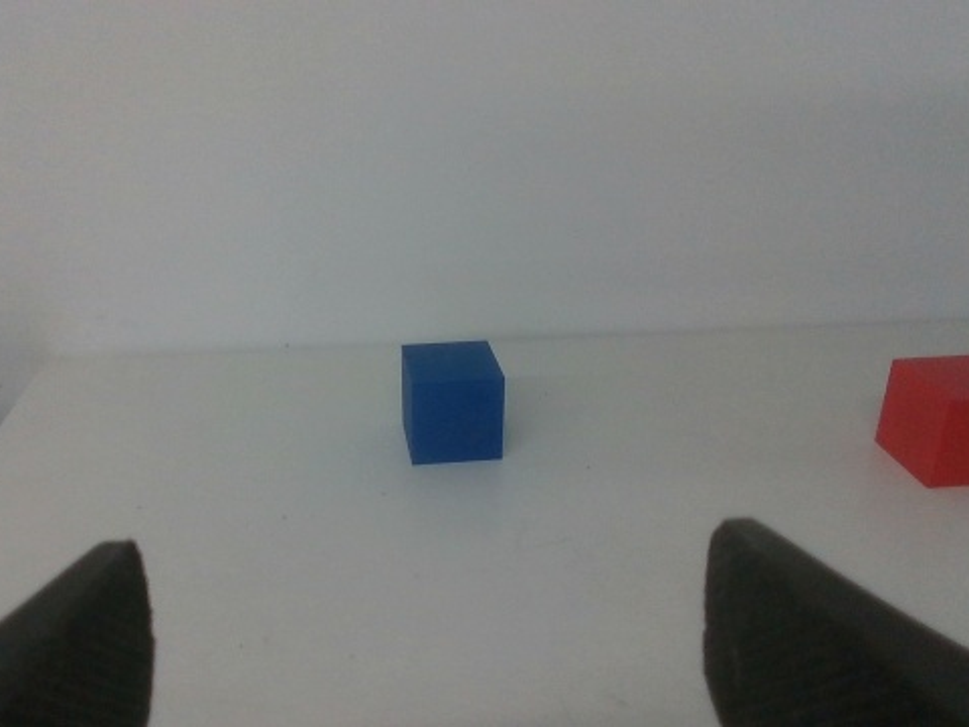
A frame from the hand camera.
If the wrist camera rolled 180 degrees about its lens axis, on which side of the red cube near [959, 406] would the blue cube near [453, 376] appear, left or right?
right
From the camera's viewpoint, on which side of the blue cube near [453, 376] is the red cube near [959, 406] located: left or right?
right
